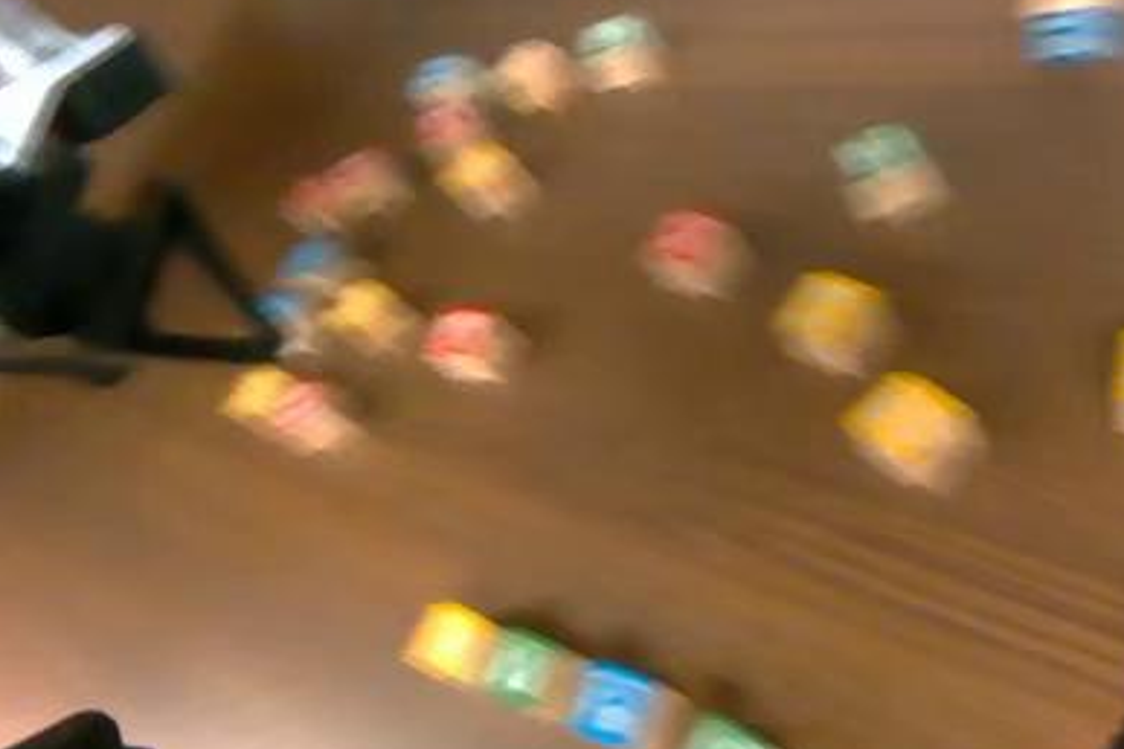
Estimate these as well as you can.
Input: Set the gripper width for the blue-topped block at (622, 715): how wide is it? A rough figure will do. Say it as you would aloud.
Output: Thirty-one millimetres
Input: How much length does the blue-topped block at (622, 715) have? A rough figure will do. Say it as you would aloud.
Output: Forty-seven millimetres
Input: What's the depth of the blue-topped block at (622, 715) in this frame? A rough figure will do. Say it as you would aloud.
Output: Three hundred eighty-five millimetres
